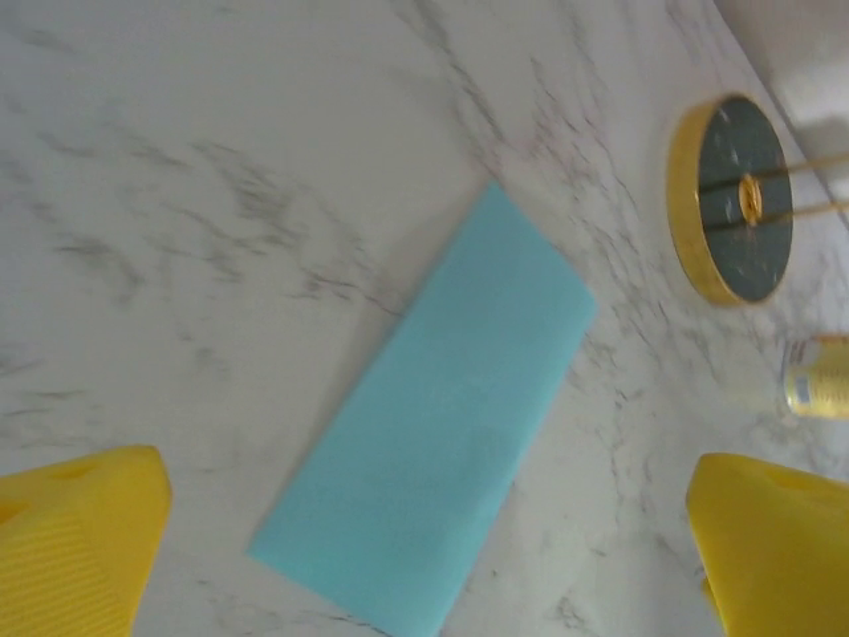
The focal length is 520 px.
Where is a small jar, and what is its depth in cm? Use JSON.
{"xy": [816, 377], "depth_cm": 42.8}
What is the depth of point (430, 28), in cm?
23.9
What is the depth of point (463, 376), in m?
0.245
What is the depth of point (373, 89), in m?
0.220
